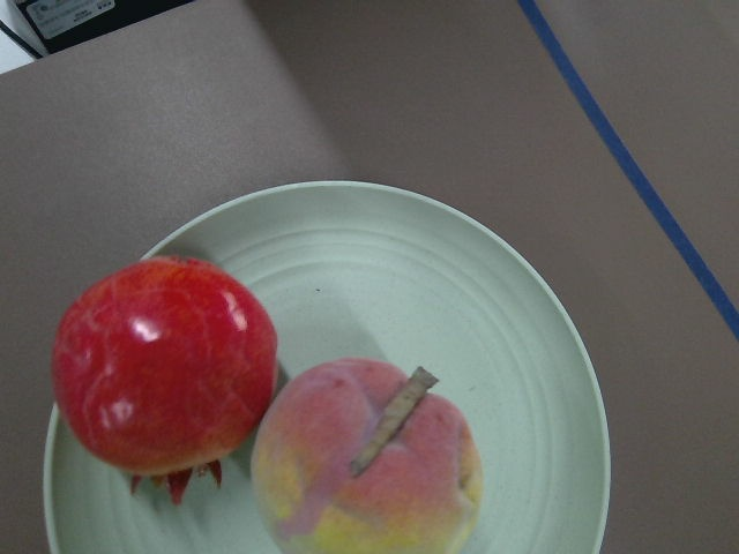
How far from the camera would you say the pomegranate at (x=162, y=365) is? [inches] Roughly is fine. 7in
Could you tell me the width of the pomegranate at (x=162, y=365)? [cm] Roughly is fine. 8cm
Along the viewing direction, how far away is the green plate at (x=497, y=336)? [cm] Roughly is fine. 26cm
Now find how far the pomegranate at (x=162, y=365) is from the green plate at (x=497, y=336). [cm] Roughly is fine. 15cm
